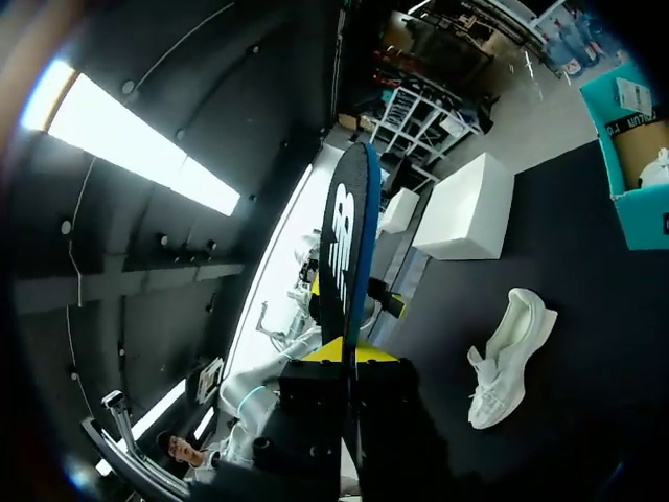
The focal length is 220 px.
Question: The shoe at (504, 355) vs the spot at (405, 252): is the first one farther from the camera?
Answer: no

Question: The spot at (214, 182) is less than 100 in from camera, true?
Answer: yes

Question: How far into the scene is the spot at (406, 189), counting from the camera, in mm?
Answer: ~1589 mm

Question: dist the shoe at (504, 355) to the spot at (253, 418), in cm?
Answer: ~54.7 cm

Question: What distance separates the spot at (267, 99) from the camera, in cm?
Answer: ~285.4 cm

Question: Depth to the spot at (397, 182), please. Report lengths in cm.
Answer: ~343.5 cm

